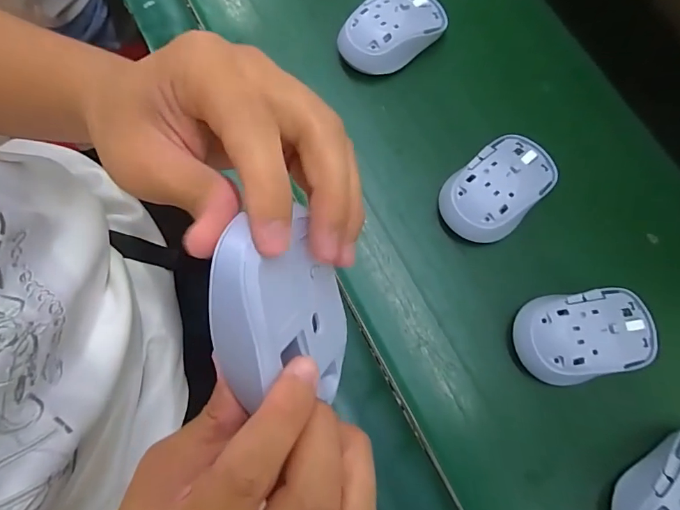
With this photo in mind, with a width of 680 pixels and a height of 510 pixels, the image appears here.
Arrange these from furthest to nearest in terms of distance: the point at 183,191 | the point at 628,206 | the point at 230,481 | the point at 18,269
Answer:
the point at 628,206, the point at 18,269, the point at 183,191, the point at 230,481

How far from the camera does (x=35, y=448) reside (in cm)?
25.7

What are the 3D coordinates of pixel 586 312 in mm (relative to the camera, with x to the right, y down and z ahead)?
(172, 40, 306)

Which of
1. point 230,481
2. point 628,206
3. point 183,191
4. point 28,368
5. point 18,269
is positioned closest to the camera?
point 230,481

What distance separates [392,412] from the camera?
0.322m

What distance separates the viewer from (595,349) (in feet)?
0.980

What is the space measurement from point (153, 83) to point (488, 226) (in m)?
0.252

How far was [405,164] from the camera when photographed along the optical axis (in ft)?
1.260

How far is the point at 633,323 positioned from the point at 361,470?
0.816 feet

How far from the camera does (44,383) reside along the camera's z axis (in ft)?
0.948

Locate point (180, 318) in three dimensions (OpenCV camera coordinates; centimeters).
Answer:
(-16.0, 6.3, 44.0)

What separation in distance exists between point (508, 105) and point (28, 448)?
43.1cm

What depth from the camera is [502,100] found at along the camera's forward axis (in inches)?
15.42

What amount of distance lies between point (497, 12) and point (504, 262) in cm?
25.0

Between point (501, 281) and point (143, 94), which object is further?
point (501, 281)

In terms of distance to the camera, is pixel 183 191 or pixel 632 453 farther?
pixel 632 453

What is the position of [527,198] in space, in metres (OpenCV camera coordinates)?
(0.142, -0.043, 0.334)

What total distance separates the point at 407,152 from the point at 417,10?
0.124 m

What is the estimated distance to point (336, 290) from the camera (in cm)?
19.8

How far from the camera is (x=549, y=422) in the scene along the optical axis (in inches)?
12.23

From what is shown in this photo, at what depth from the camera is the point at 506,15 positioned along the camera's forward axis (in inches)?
16.45

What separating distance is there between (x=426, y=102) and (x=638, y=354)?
0.857ft

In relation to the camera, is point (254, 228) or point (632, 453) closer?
point (254, 228)
